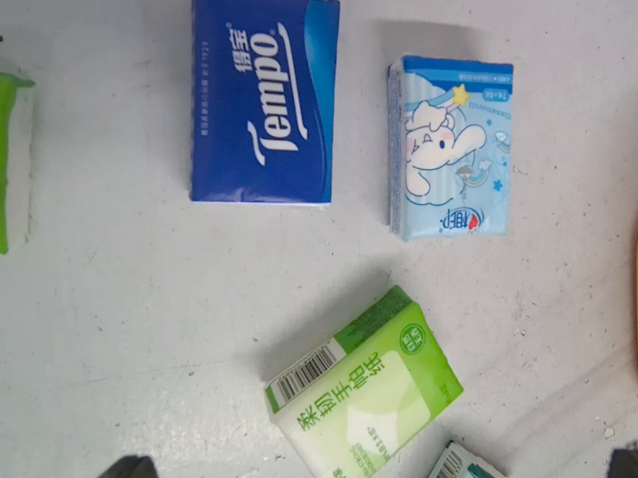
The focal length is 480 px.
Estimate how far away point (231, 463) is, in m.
0.209
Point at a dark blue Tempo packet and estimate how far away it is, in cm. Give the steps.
Pixel: (263, 31)
Edge pixels: (193, 86), (333, 92)
Apparent size = √((333 - 193)² + (92 - 86)²) = 140 px
Real size ≈ 5.0 cm
Distance = focal length × real size / apparent size = 480 × 5.0 / 140 = 17.1 cm
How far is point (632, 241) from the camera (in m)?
0.291
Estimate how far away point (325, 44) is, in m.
0.177
